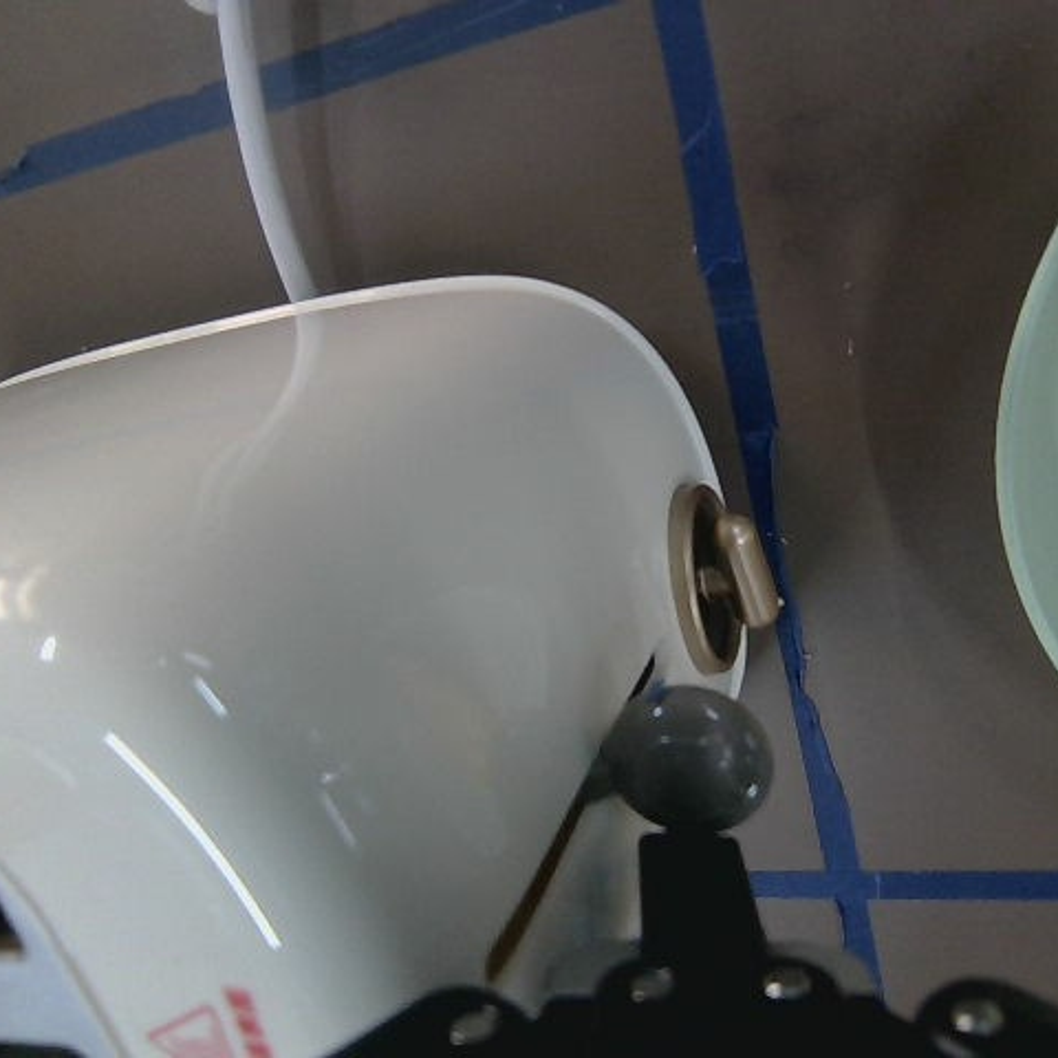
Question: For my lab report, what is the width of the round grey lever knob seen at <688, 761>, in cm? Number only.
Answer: 2.6

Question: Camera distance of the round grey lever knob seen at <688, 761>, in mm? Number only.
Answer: 159

